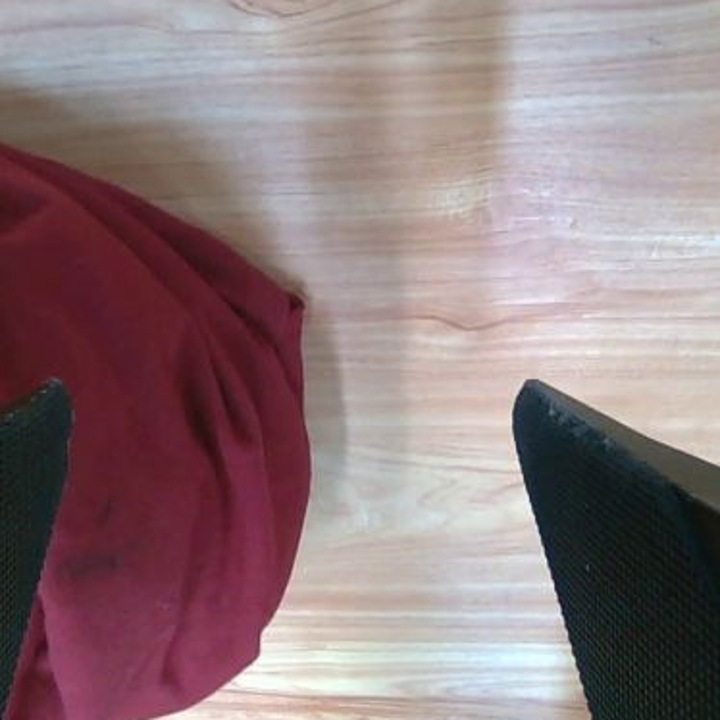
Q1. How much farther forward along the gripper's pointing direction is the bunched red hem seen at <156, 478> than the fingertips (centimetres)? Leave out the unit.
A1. 1.1

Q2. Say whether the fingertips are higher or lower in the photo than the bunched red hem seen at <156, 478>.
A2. higher

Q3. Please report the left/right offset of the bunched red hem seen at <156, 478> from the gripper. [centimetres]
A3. left 3.7

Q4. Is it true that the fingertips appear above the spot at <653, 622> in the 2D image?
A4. yes

